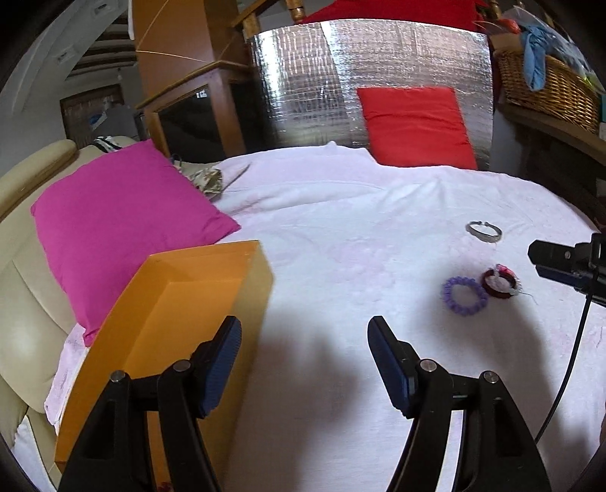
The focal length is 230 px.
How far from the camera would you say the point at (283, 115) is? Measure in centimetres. 85.7
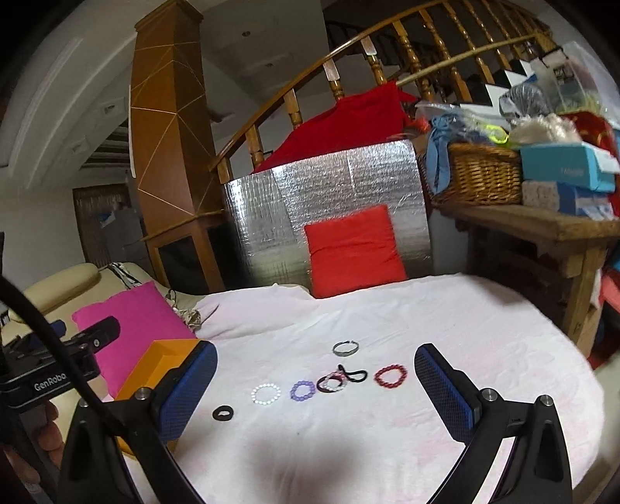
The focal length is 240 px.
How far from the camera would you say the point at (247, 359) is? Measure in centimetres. 60.3
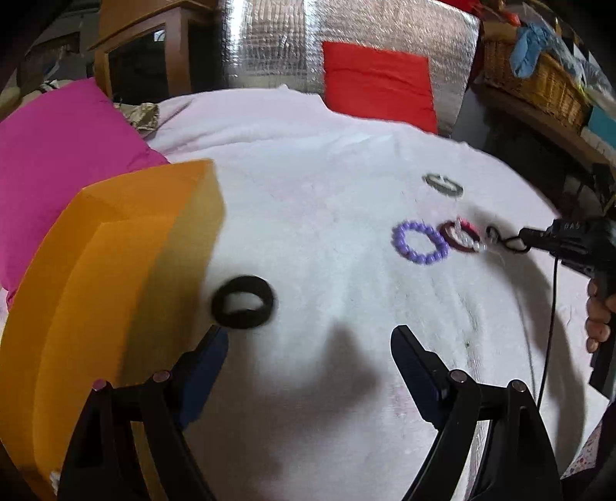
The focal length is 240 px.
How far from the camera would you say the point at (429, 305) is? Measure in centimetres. 17.5
